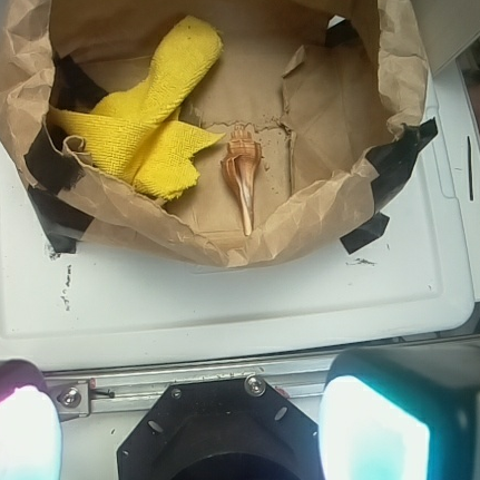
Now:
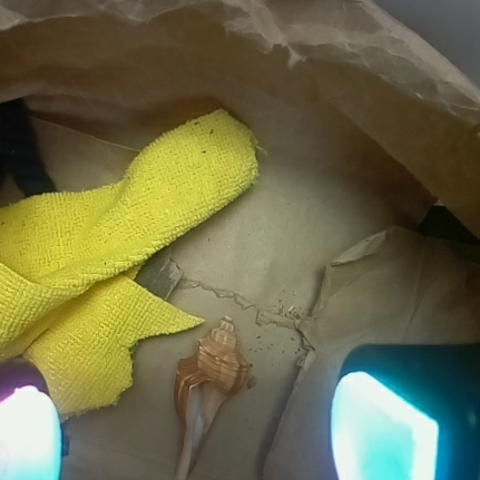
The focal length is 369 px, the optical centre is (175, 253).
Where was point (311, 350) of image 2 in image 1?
[292, 131]
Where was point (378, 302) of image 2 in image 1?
[318, 93]
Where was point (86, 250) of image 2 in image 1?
[146, 111]
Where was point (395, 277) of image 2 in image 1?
[322, 76]
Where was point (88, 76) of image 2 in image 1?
[111, 23]
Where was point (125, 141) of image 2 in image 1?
[140, 59]
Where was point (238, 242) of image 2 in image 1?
[227, 89]
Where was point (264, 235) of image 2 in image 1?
[240, 81]
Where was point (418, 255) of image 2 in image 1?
[329, 59]
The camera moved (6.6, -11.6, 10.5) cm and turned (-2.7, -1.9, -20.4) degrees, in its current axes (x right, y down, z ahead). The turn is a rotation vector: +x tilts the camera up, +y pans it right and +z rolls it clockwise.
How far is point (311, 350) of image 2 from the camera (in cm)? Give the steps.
Match in image 1: (292, 131)
Lens distortion: small
Without the rotation = (292, 131) rotated by (2.7, 1.9, 20.4) degrees = (347, 162)
Parallax in y = 162 - 350 = -188 px
Pixels from centre = 162 - 253 = -91 px
Depth = (focal length * move down - pixels from centre * move ahead) / parallax = (369 * (-11.6) - (-91) * 10.5) / (-188) = (-4280.4 - (-955.5)) / (-188) = -3324.9 / (-188) = 17.7 cm
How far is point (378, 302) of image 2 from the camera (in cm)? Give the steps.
Match in image 1: (318, 93)
Lens distortion: too large to triangulate
Depth ≈ 17.5 cm
